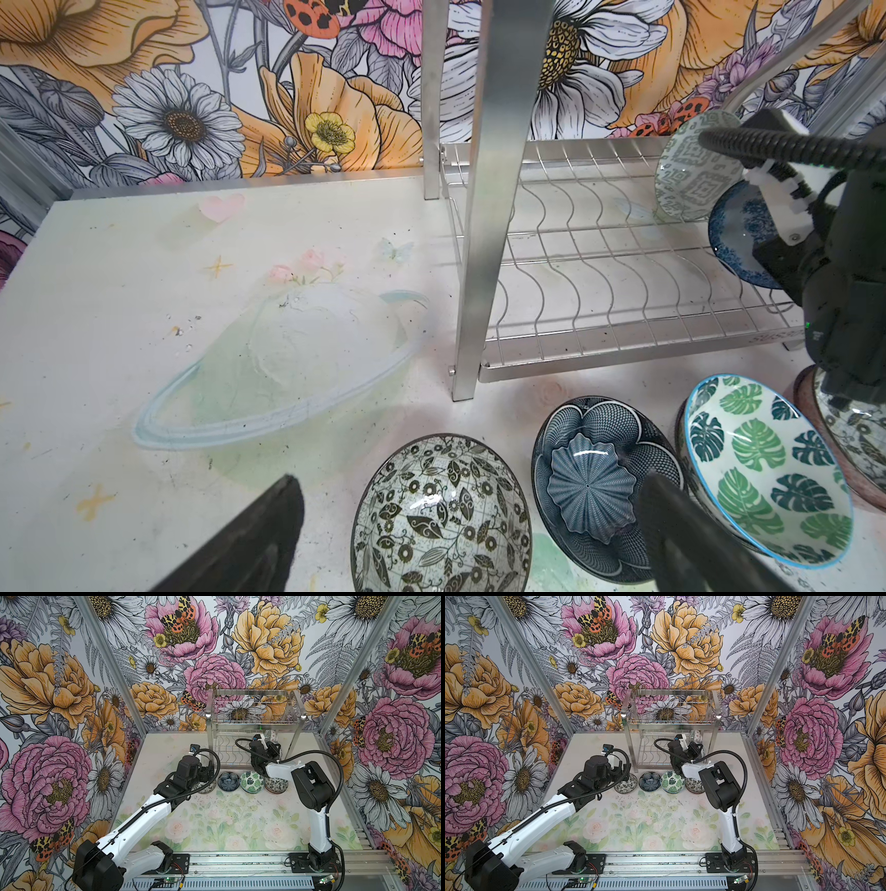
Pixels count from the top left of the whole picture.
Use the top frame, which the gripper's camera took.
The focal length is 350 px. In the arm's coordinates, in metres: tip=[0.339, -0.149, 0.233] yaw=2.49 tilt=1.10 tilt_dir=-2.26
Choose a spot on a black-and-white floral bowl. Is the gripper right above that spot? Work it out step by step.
Black-and-white floral bowl: pixel (440, 528)
Where the gripper would land: (449, 546)
Offset right in the picture ≈ -0.007 m
Offset up in the picture ≈ 0.011 m
Picture right, in the arm's axes = (cos(yaw), sin(yaw)) = (cos(2.49), sin(2.49)) = (-0.795, 0.606)
Picture up, in the arm's axes = (-sin(yaw), cos(yaw)) = (-0.606, -0.795)
Move = offset right × picture right + offset up × picture up = -0.007 × (-0.795, 0.606) + 0.011 × (-0.606, -0.795) = (-0.001, -0.013) m
New position = tip + move = (0.339, -0.149) + (-0.001, -0.013) = (0.338, -0.162) m
Length of the move = √((-0.001)² + (-0.013)²) = 0.013 m
Lined up (within 0.02 m)? 0.013 < 0.02, so yes
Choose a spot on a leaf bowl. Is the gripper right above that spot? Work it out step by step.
Leaf bowl: pixel (763, 467)
Where the gripper would land: (449, 546)
Offset right in the picture ≈ 0.263 m
Offset up in the picture ≈ 0.049 m
Picture right, in the arm's axes = (cos(yaw), sin(yaw)) = (cos(2.49), sin(2.49)) = (-0.795, 0.606)
Picture up, in the arm's axes = (-sin(yaw), cos(yaw)) = (-0.606, -0.795)
Move = offset right × picture right + offset up × picture up = 0.263 × (-0.795, 0.606) + 0.049 × (-0.606, -0.795) = (-0.239, 0.120) m
New position = tip + move = (0.339, -0.149) + (-0.239, 0.120) = (0.100, -0.029) m
Length of the move = √((-0.239)² + 0.120²) = 0.267 m
Lined up (within 0.02 m)? 0.267 ≥ 0.02, so no
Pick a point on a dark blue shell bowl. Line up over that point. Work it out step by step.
Dark blue shell bowl: pixel (595, 485)
Where the gripper would land: (449, 546)
Offset right in the picture ≈ 0.121 m
Offset up in the picture ≈ 0.039 m
Picture right, in the arm's axes = (cos(yaw), sin(yaw)) = (cos(2.49), sin(2.49)) = (-0.795, 0.606)
Picture up, in the arm's axes = (-sin(yaw), cos(yaw)) = (-0.606, -0.795)
Move = offset right × picture right + offset up × picture up = 0.121 × (-0.795, 0.606) + 0.039 × (-0.606, -0.795) = (-0.120, 0.042) m
New position = tip + move = (0.339, -0.149) + (-0.120, 0.042) = (0.219, -0.107) m
Length of the move = √((-0.120)² + 0.042²) = 0.127 m
Lined up already (within 0.02 m)? 0.127 ≥ 0.02, so no
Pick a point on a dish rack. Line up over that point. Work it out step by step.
Dish rack: pixel (608, 280)
Where the gripper would land: (449, 546)
Offset right in the picture ≈ 0.186 m
Offset up in the picture ≈ 0.250 m
Picture right, in the arm's axes = (cos(yaw), sin(yaw)) = (cos(2.49), sin(2.49)) = (-0.795, 0.606)
Picture up, in the arm's axes = (-sin(yaw), cos(yaw)) = (-0.606, -0.795)
Move = offset right × picture right + offset up × picture up = 0.186 × (-0.795, 0.606) + 0.250 × (-0.606, -0.795) = (-0.299, -0.086) m
New position = tip + move = (0.339, -0.149) + (-0.299, -0.086) = (0.040, -0.235) m
Length of the move = √((-0.299)² + (-0.086)²) = 0.311 m
Lined up already (within 0.02 m)? 0.311 ≥ 0.02, so no
